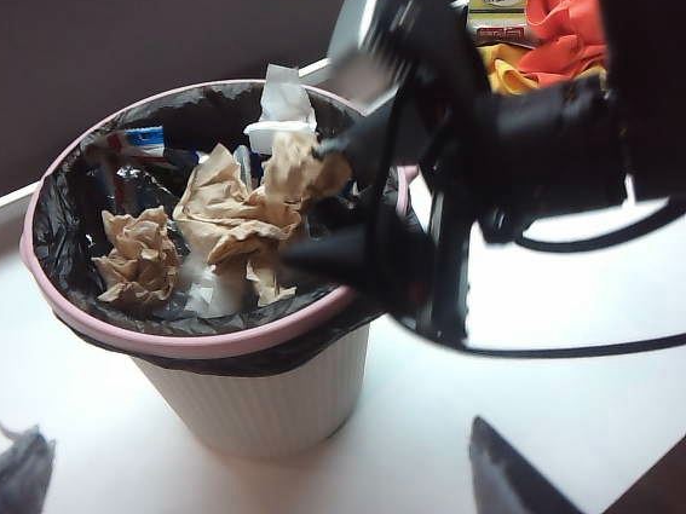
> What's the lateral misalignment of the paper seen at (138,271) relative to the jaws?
9.2cm to the left
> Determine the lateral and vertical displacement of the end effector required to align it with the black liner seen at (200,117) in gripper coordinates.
8.2cm to the left and 5.9cm down
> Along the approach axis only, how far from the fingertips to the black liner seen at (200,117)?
36.1cm
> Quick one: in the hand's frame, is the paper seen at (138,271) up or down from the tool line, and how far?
9.9cm down
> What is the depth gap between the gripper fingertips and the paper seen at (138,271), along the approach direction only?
20.0cm
